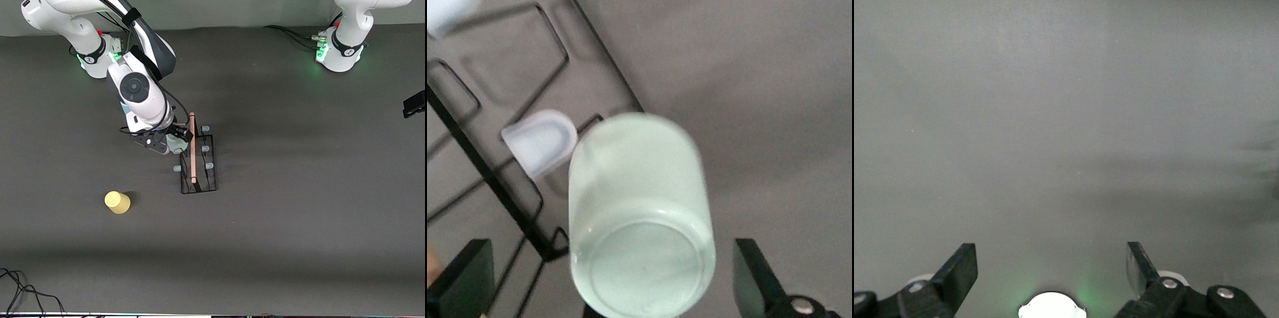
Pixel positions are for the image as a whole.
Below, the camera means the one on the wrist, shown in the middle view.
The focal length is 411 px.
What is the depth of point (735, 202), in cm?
32.3
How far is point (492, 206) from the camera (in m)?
0.33
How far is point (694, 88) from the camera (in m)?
0.30
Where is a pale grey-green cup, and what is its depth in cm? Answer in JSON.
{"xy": [639, 218], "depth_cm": 14.6}
